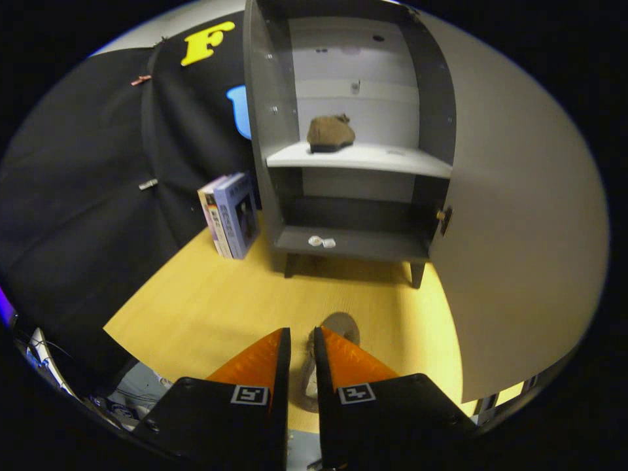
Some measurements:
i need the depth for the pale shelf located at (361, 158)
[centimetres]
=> 32.6 centimetres
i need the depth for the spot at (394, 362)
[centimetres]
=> 30.8 centimetres
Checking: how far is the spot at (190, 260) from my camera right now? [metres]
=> 0.591 metres
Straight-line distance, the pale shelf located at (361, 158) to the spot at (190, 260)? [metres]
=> 0.583 metres
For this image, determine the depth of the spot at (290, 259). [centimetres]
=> 51.6 centimetres
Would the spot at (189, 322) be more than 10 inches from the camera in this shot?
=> yes
